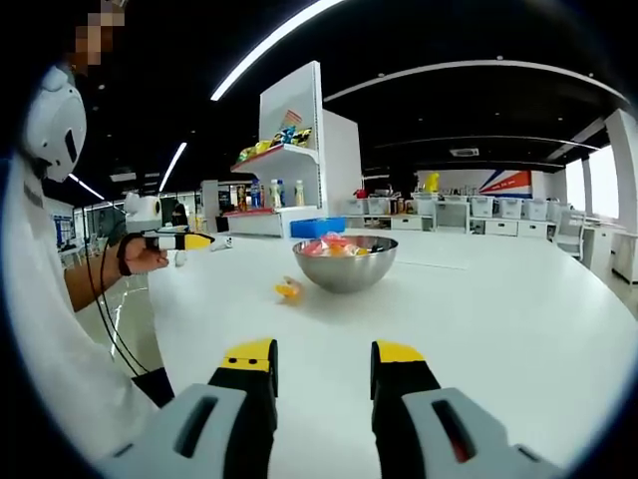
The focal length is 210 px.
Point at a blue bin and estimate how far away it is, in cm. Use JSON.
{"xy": [313, 229], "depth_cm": 106.0}
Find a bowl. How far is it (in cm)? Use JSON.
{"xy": [346, 273], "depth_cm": 32.1}
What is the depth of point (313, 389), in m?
0.161
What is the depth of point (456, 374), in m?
0.149
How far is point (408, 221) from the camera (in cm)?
241.5
